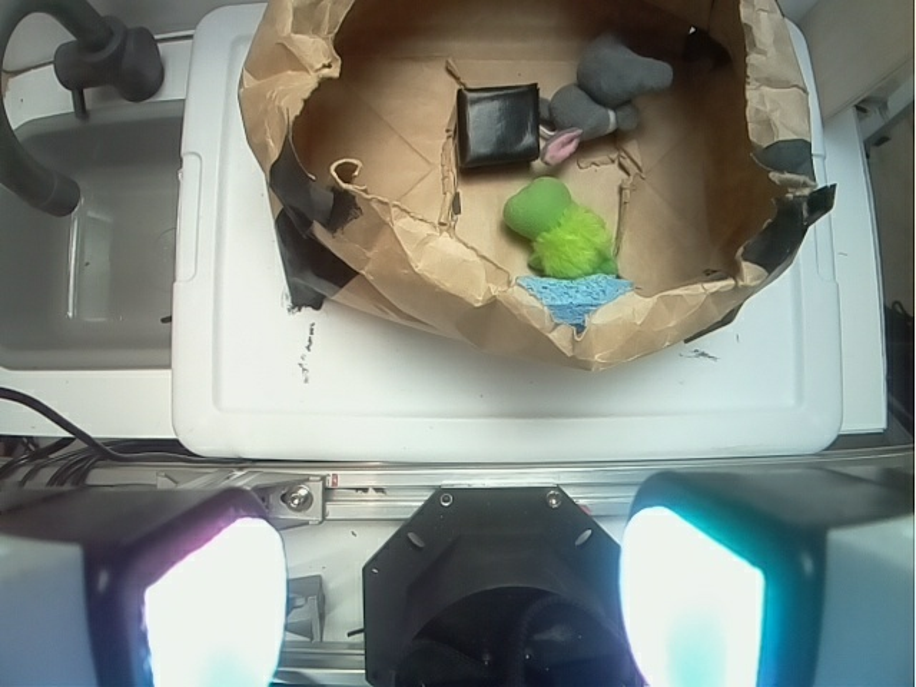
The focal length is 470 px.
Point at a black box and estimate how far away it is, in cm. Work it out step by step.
Pixel: (497, 123)
Edges: (456, 129), (539, 124)
Apparent size = sqrt((539 - 456)^2 + (129 - 124)^2) = 83 px
Actual size ≈ 4.8 cm
Depth = focal length * actual size / apparent size = 470 * 4.8 / 83 = 27.2 cm
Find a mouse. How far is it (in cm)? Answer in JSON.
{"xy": [608, 90], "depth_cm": 25.4}
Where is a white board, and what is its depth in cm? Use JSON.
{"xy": [473, 378], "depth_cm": 28.8}
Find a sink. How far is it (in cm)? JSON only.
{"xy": [80, 244], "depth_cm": 32.7}
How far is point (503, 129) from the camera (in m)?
0.27
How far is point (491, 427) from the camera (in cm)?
28.7
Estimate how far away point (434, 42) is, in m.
0.29
